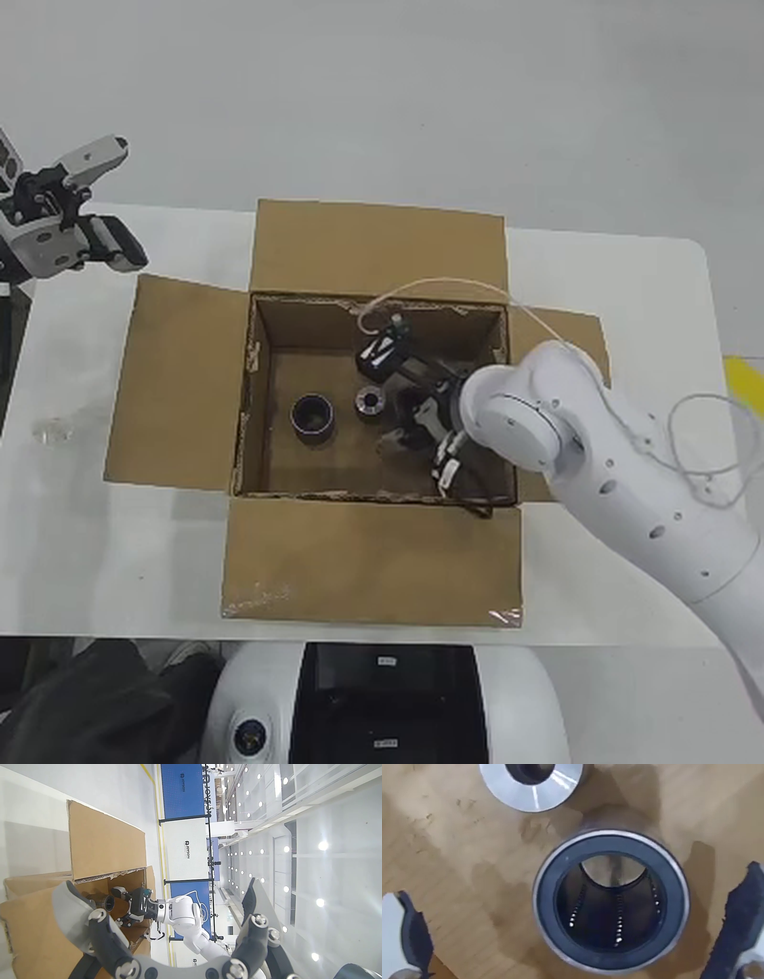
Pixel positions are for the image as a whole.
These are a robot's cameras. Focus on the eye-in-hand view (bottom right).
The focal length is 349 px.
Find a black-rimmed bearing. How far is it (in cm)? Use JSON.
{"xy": [612, 901], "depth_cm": 16.1}
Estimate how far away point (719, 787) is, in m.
0.159
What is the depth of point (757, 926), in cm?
8.2
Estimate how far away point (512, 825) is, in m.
0.177
